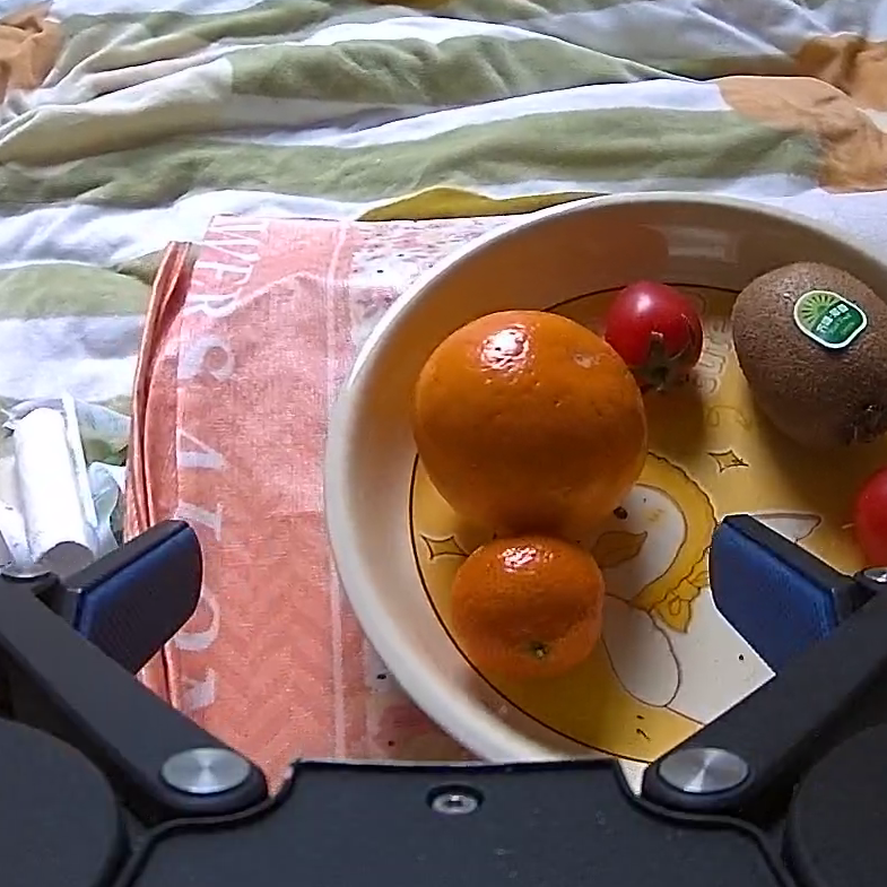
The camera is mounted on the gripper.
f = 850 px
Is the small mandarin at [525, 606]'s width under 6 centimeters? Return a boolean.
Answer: true
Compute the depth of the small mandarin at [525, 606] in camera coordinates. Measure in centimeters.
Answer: approx. 18.3 centimeters
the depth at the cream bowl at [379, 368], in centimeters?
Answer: approx. 23.8 centimeters
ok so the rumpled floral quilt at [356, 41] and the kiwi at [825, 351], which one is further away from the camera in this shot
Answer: the rumpled floral quilt
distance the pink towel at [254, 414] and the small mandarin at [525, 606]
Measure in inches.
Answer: approx. 4.9 inches
